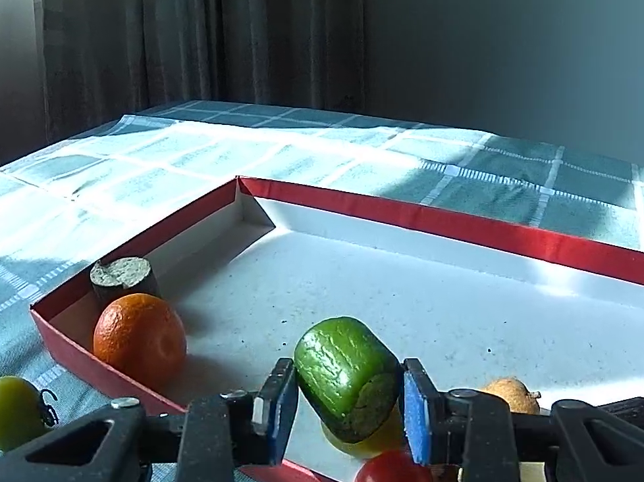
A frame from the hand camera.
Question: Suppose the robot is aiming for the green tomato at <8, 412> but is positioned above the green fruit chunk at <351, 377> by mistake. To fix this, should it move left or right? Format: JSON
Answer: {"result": "left"}

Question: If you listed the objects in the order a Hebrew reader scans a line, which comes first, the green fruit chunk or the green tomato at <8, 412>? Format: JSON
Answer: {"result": "the green fruit chunk"}

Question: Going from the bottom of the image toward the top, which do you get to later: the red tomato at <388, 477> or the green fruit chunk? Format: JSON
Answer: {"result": "the green fruit chunk"}

